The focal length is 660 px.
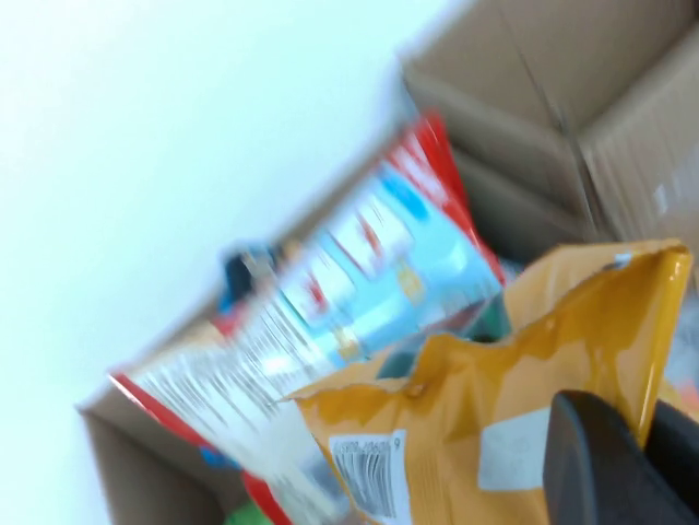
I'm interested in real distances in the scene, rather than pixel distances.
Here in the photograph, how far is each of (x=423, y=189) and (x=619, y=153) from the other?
4.09 inches

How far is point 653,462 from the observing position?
0.092 meters

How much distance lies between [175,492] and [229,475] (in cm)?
6.9

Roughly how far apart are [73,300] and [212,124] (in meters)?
0.158

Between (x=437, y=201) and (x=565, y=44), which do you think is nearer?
(x=437, y=201)

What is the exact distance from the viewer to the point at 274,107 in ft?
1.515

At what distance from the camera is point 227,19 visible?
42.0 cm

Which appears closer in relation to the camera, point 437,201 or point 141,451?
point 437,201

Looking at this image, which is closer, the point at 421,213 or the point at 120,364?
the point at 421,213

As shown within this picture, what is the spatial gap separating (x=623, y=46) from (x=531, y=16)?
10.3cm

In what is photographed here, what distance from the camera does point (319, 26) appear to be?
1.472 ft

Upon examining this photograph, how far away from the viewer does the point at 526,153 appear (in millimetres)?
387

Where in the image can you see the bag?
(470, 404)

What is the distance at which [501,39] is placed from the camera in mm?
494

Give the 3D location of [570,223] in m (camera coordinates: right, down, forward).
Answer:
(0.128, -0.027, 0.377)

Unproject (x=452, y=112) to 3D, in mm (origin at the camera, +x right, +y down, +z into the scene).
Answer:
(72, -108, 446)

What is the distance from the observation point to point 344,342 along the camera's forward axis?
1.040 ft

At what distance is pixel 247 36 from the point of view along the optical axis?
1.414 feet
